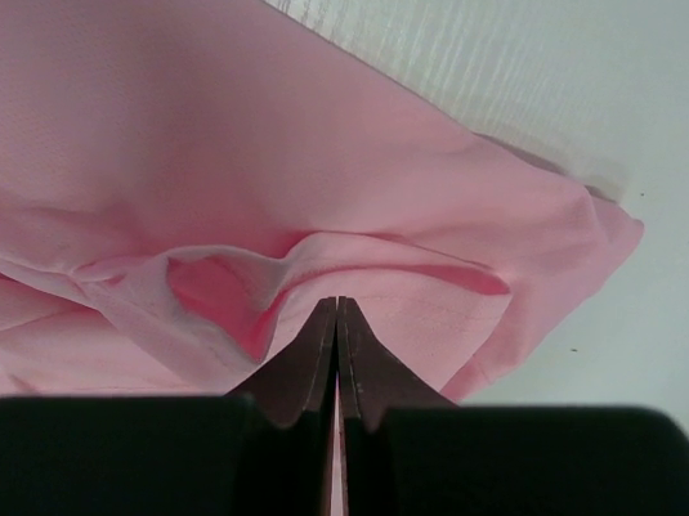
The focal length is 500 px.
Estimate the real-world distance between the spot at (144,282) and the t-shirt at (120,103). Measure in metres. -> About 0.050 m
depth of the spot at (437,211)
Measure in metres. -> About 0.180 m
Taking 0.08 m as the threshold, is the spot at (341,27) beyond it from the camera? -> Yes
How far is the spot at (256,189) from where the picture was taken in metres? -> About 0.159 m
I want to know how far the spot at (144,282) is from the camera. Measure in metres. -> About 0.134 m
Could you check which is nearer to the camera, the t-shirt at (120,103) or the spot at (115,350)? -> The t-shirt at (120,103)
